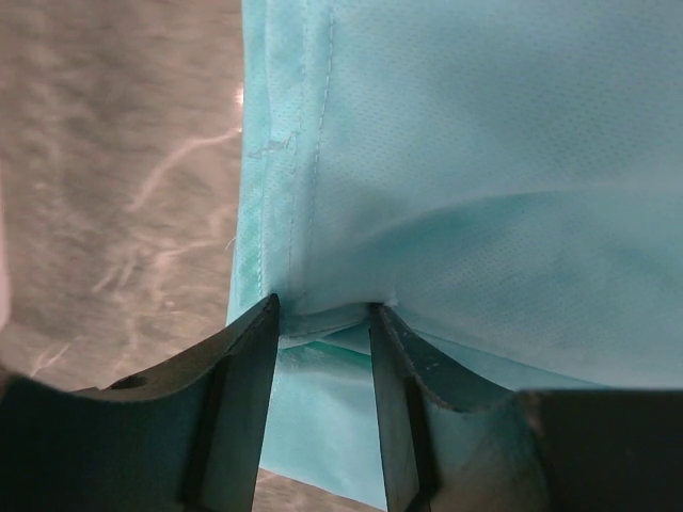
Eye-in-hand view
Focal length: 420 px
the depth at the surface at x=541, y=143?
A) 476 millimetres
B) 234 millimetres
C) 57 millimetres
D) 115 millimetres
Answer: D
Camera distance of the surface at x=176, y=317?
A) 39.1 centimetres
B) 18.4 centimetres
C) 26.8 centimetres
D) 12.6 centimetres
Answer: B
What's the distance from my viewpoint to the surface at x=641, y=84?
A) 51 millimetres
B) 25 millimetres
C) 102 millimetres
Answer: C
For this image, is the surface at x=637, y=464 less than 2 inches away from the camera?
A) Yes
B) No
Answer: A
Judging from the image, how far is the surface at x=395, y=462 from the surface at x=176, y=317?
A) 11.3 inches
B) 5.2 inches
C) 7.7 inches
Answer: B
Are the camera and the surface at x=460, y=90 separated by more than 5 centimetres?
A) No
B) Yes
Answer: B
